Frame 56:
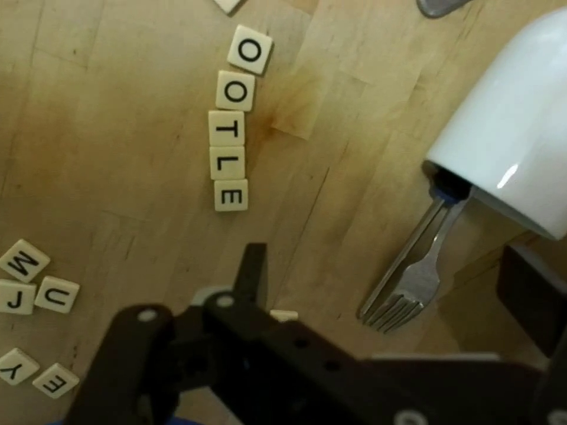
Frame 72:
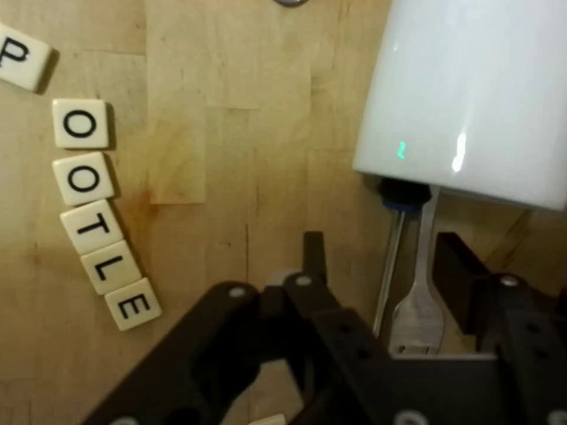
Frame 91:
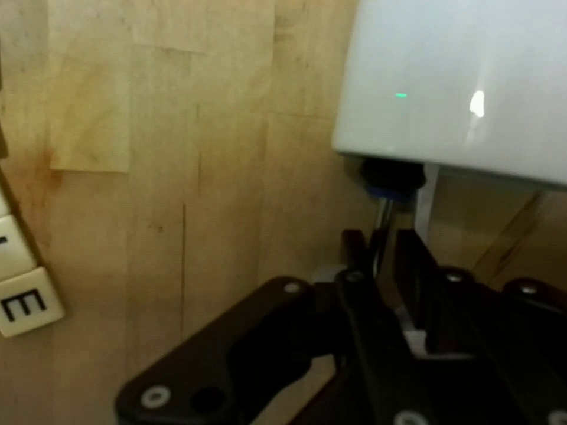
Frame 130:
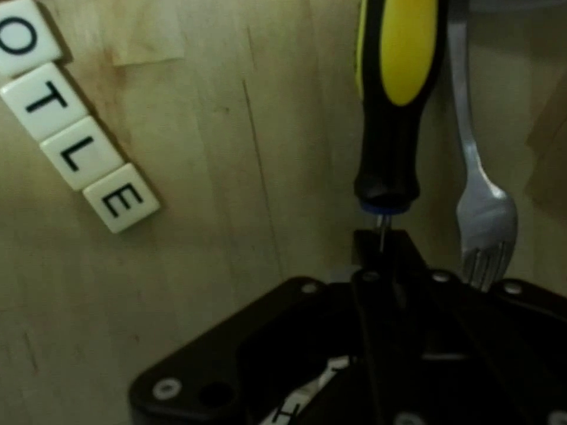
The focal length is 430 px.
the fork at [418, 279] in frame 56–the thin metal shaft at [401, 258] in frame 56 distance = 1.9 cm.
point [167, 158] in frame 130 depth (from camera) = 15.4 cm.
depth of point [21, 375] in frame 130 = 15.8 cm.
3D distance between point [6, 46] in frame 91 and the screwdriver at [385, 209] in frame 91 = 13.5 cm.
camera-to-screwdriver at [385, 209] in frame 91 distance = 16.8 cm.
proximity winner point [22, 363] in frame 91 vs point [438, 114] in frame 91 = Point [438, 114] in frame 91.
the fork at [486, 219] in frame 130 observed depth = 18.0 cm.
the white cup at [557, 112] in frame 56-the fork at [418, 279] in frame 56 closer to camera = The white cup.
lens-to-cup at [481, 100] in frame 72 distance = 14.0 cm.
